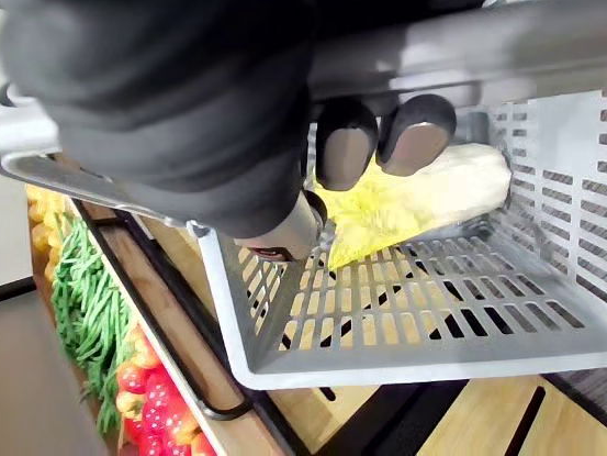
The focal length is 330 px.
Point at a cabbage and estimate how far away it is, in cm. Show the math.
Location: (412, 198)
Opposite edges: (334, 222), (502, 157)
Size in pixels = sqrt((502 - 334)^2 + (222 - 157)^2) = 180 px
Actual size: about 17.7 cm
Depth = focal length * actual size / size in pixels = 330 * 17.7 / 180 = 32.5 cm
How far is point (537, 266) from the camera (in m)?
0.309
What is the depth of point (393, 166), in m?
0.109
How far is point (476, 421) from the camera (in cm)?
51.2
